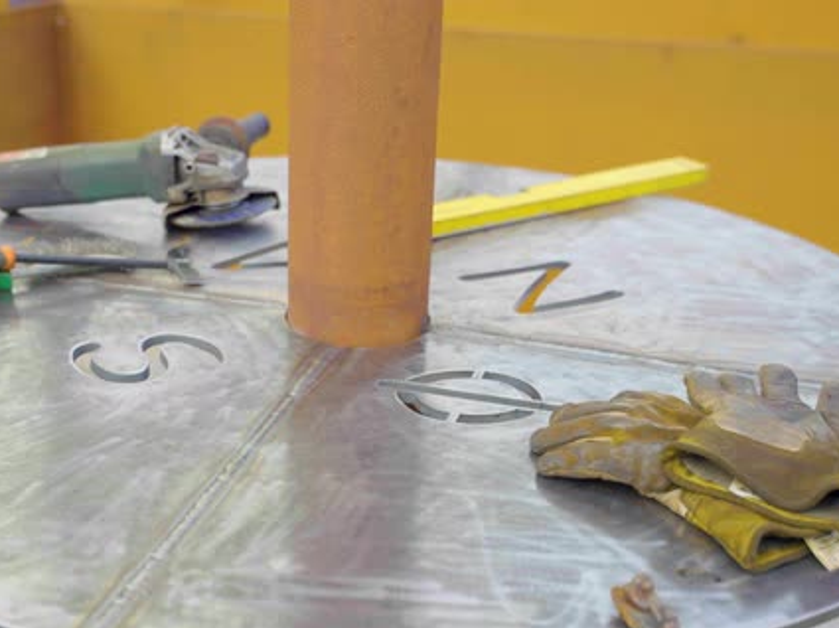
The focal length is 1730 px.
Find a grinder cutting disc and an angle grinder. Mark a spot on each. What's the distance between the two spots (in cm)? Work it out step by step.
Grinder cutting disc: at (224, 212), depth ≈ 161.2 cm
Angle grinder: at (135, 172), depth ≈ 160.5 cm
Offset in the image plane ≈ 9.0 cm
Depth offset = 161.2 − 160.5 = 0.7 cm
Distance = √(offset in the image plane² + depth offset²) = √(9.0² + 0.7²) = 9.0 cm
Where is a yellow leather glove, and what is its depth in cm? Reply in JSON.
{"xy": [640, 467], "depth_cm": 116.8}
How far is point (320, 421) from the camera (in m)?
1.268
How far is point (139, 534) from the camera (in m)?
1.140
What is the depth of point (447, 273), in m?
1.531
